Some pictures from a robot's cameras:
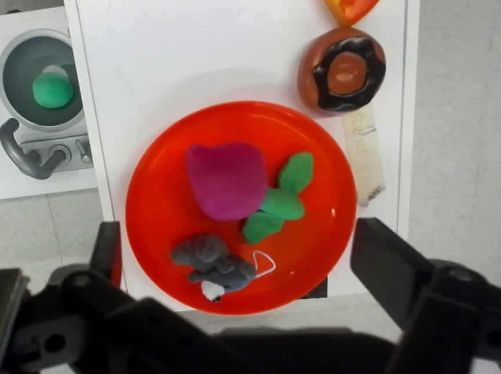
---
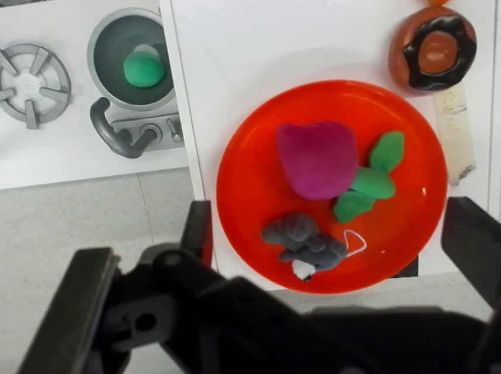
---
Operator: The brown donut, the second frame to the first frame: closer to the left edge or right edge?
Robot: left edge
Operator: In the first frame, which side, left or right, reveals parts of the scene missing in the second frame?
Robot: right
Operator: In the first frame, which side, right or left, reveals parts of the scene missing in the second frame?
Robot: right
